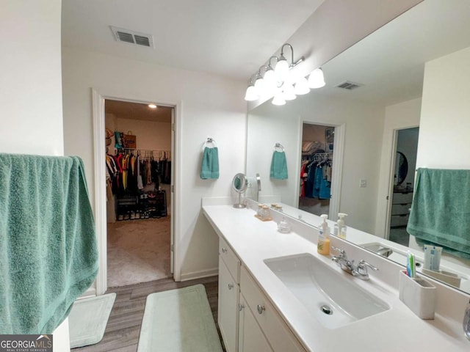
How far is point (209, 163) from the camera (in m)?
2.203
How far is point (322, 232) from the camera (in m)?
1.132
